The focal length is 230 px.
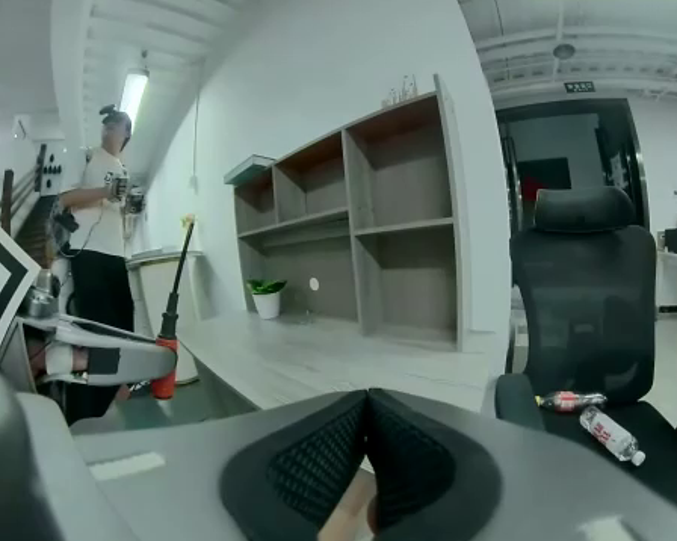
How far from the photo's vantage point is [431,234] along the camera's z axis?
55.4cm

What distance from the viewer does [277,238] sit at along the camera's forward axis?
0.955 m

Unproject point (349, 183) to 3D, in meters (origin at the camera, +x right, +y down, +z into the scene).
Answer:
(0.025, -0.217, 0.555)

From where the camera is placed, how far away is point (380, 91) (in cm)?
57.9

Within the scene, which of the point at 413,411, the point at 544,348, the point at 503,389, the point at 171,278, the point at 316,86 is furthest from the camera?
the point at 171,278

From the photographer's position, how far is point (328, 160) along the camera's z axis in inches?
28.84

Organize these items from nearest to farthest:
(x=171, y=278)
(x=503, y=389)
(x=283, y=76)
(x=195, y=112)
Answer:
(x=503, y=389) → (x=283, y=76) → (x=171, y=278) → (x=195, y=112)

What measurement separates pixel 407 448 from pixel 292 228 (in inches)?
32.53

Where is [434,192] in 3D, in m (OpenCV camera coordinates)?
(0.238, -0.199, 0.530)

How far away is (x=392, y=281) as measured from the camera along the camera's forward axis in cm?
64.3

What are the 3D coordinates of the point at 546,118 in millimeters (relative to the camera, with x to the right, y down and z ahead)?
(2670, -2077, 1979)

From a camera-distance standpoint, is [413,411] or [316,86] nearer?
[413,411]

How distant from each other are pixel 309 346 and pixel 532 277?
69.2cm

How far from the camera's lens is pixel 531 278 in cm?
56.2

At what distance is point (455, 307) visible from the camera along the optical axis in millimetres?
531

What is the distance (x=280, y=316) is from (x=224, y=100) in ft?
4.641

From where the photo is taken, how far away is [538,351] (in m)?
0.514

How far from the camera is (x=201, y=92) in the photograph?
1536mm

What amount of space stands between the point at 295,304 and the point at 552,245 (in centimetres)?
97.3

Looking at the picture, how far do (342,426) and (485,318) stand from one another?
54.8 cm

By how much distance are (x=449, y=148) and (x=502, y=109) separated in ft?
9.823

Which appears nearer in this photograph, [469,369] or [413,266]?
[469,369]
